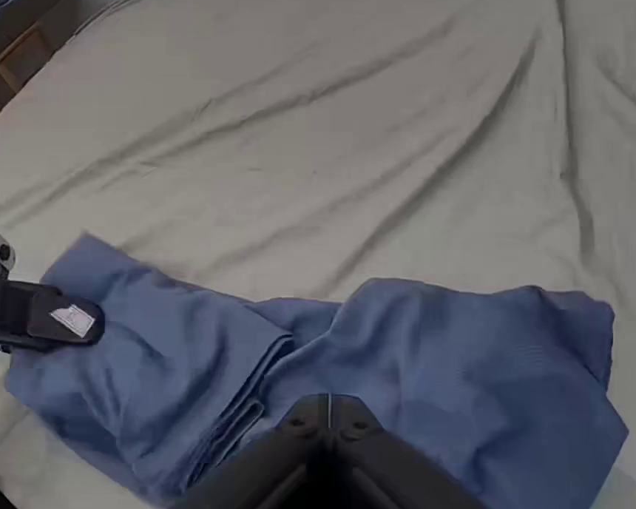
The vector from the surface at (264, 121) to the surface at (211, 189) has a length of 10.0 cm.
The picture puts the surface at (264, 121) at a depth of 43.7 cm.
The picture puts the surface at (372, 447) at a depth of 8.2 cm.
